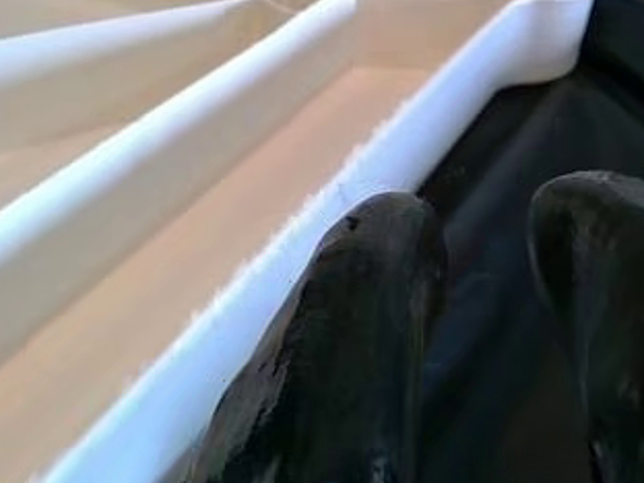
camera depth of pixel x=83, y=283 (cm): 16.9
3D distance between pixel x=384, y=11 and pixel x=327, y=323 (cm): 19.5
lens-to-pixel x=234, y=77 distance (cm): 19.6
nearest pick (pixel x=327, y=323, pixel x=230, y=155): pixel x=327, y=323
